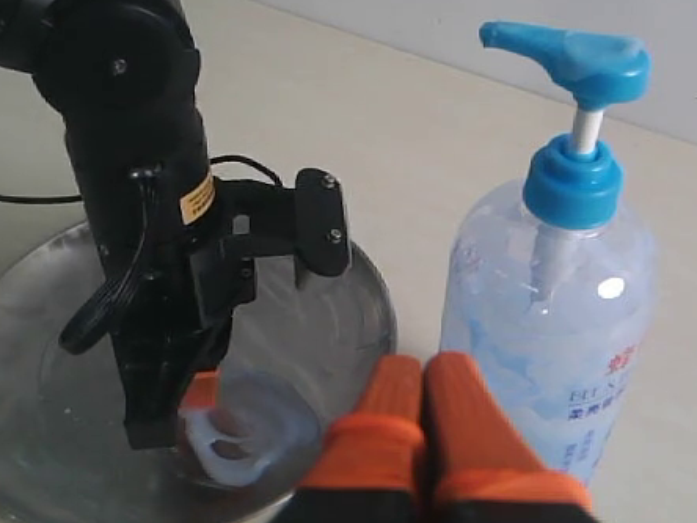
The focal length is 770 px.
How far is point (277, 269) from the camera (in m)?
0.539
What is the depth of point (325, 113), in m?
0.689
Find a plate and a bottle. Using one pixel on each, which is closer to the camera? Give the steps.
Plate: pixel (24, 402), depth ≈ 44.6 cm
Bottle: pixel (550, 308), depth ≈ 29.8 cm
Compare the depths: 29.8 < 44.6
Closer to the camera: bottle
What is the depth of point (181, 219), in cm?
33.1
